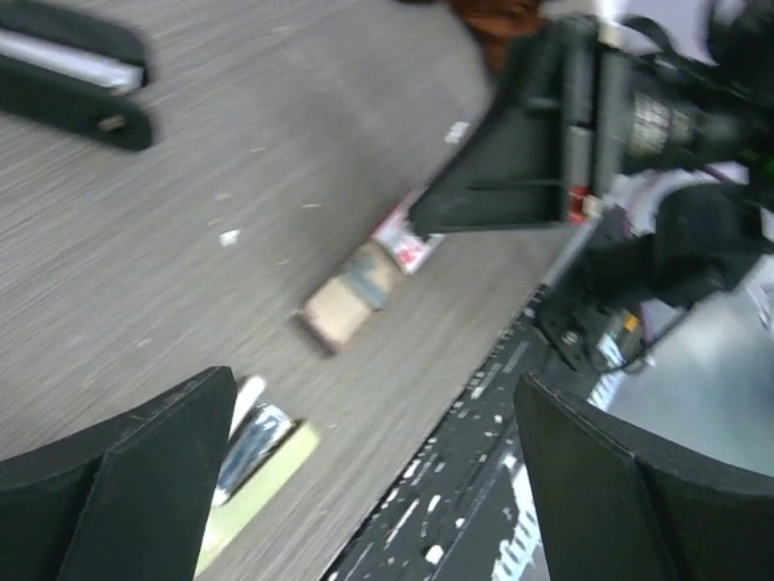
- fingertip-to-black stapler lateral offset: left: 16.8 centimeters
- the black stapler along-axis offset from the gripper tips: 19.1 centimeters
